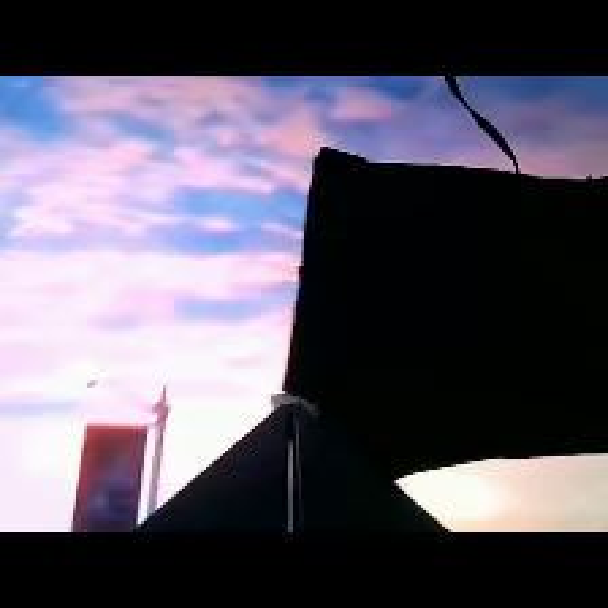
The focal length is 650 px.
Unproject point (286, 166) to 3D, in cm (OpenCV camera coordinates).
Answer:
(0.2, -11.6, 50.9)

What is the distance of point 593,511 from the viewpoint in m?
0.494

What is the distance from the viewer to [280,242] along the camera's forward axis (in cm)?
48.9

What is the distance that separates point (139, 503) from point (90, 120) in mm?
285

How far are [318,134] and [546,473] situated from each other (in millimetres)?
317

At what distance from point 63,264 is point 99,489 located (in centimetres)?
15.9

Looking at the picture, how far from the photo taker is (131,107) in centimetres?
50.3

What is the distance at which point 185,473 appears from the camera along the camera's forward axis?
447 mm

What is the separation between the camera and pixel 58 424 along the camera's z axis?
0.439m

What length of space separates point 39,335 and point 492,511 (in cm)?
34.9

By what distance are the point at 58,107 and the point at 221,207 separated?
14.4 centimetres

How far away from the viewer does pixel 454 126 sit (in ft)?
1.828

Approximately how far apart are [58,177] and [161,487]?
0.235 meters

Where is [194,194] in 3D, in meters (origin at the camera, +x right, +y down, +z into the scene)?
(-0.067, -0.091, 0.491)

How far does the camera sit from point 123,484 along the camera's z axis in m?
0.436

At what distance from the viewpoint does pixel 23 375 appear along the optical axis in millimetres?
442

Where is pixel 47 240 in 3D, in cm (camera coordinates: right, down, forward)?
(-16.9, -5.4, 46.7)

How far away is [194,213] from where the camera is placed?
488mm
